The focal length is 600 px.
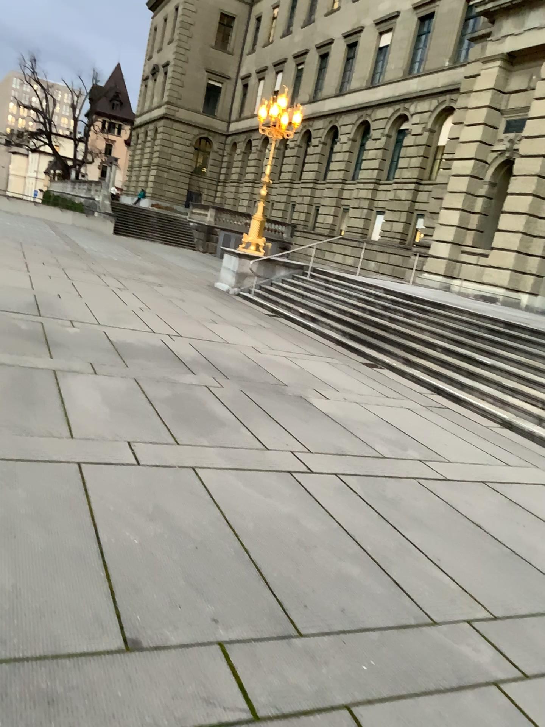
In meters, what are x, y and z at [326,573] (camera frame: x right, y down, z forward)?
(0.28, 1.12, 3.11)

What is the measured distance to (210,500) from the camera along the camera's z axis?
3.66m

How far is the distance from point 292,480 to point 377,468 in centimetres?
96

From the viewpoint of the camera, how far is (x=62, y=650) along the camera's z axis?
7.13 ft

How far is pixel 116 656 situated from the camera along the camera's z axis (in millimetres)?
2205

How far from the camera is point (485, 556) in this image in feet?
12.4

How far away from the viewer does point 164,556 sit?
291cm

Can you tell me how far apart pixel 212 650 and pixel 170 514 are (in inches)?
43.0

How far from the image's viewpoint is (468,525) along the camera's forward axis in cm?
420

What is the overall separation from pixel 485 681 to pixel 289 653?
2.78ft

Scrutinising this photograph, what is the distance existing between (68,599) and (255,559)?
97 centimetres

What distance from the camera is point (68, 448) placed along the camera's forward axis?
389cm

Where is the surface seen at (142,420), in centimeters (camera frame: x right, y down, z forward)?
(-102, 51, 473)

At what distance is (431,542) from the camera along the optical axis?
378 cm

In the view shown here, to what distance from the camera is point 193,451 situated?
4383 mm

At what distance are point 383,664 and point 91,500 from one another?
1.73 metres

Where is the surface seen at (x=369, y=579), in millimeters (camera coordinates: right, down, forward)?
(510, 1170, 3154)
